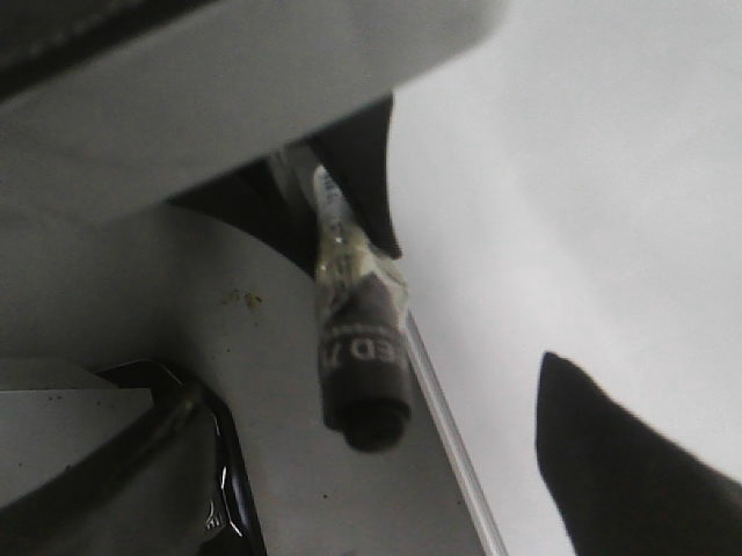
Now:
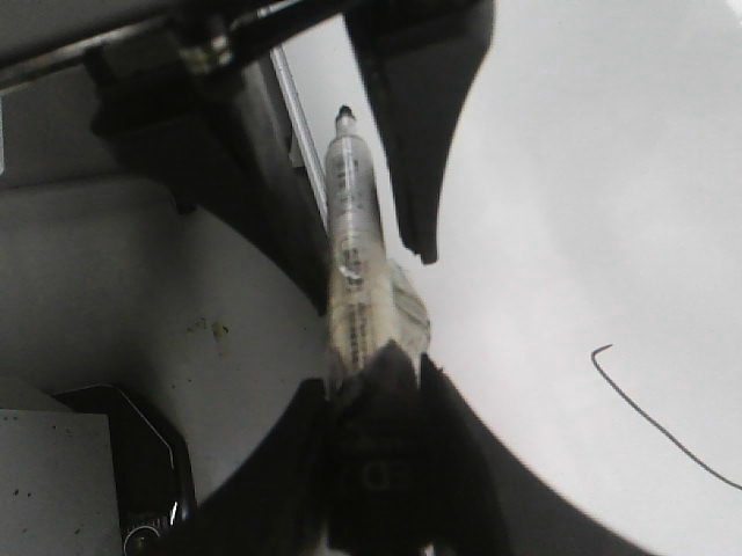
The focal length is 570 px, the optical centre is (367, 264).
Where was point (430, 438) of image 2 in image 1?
on the gripper
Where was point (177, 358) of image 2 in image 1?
[215, 330]
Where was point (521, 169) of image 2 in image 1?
[541, 104]
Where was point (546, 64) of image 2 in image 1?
out of view
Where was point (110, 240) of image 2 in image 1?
[139, 218]
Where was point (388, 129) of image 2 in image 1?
moved
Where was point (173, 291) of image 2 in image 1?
[204, 264]
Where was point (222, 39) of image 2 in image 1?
moved
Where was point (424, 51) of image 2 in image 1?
moved
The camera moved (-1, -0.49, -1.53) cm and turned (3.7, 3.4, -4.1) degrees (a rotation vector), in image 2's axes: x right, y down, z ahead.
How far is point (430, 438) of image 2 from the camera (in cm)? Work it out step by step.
In image 1: it moves with the camera, so can't triangulate
Depth by eye ≈ 9.1 cm
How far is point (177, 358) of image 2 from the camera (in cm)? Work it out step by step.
In image 1: (215, 330)
Lens distortion: small
With the camera's turn undone = (215, 330) rotated by (-3.7, -3.4, 4.1) degrees = (171, 357)
Shift in x = 171 - 177 = -6 px, too small to triangulate
Depth by eye ≈ 111.5 cm
